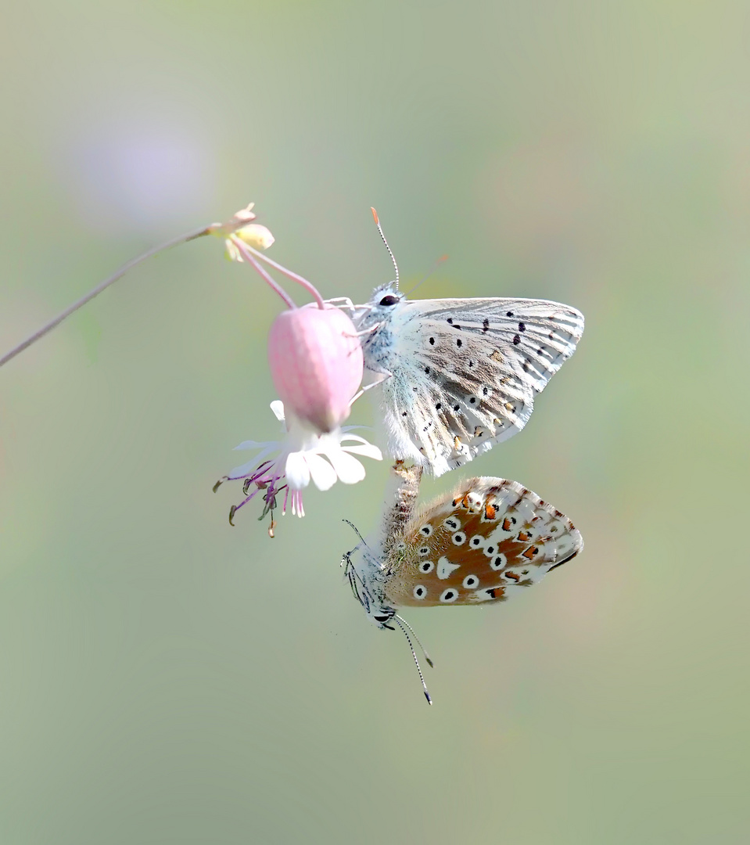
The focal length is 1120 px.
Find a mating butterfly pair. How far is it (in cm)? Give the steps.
Pixel: (442, 433)
Endpoints: (428, 699), (468, 301)
Size in pixels = sqrt((468 - 428)^2 + (699 - 301)^2) = 400 px
Physical size: about 3.9 cm
Depth = focal length * physical size / size in pixels = 1120 * 3.9 / 400 = 10.9 cm
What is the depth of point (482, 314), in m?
0.11
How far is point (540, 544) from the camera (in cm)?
10.8
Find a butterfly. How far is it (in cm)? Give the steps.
Pixel: (458, 369)
Endpoints: (372, 384), (580, 336)
Size in pixels = sqrt((580 - 372)^2 + (384 - 336)^2) = 213 px
Physical size: about 2.1 cm
Depth = focal length * physical size / size in pixels = 1120 * 2.1 / 213 = 11.0 cm
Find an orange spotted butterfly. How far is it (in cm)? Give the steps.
Pixel: (457, 548)
Endpoints: (347, 577), (568, 519)
Size in pixels = sqrt((568 - 347)^2 + (577 - 519)^2) = 228 px
Physical size: about 2.3 cm
Depth = focal length * physical size / size in pixels = 1120 * 2.3 / 228 = 11.3 cm
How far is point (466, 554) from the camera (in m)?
0.11
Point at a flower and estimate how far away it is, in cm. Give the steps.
Pixel: (298, 464)
Endpoints: (213, 489), (371, 444)
Size in pixels = sqrt((371 - 213)^2 + (489 - 444)^2) = 164 px
Physical size: about 1.4 cm
Depth = focal length * physical size / size in pixels = 1120 * 1.4 / 164 = 9.6 cm
